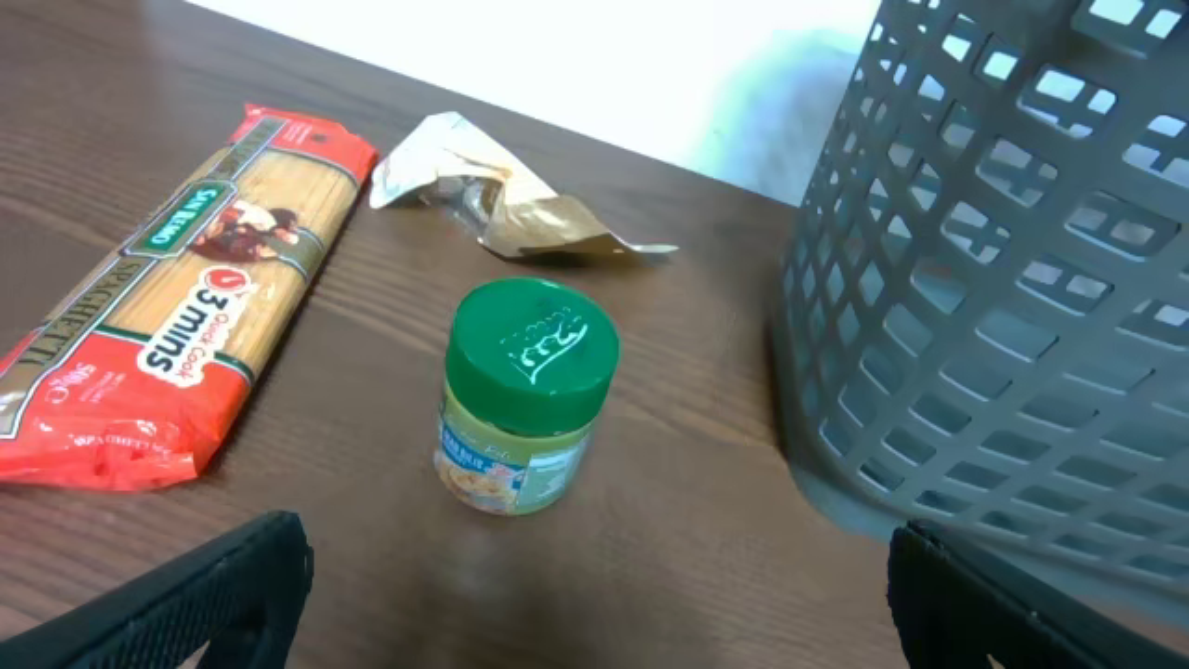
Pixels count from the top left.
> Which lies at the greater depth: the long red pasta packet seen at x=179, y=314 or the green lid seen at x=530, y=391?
The long red pasta packet.
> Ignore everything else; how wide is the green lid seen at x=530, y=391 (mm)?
60 mm.
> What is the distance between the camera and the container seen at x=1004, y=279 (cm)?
20.1 cm.
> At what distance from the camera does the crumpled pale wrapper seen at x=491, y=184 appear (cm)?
40.4 cm.
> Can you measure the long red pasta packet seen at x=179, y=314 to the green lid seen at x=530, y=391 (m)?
0.170 m.
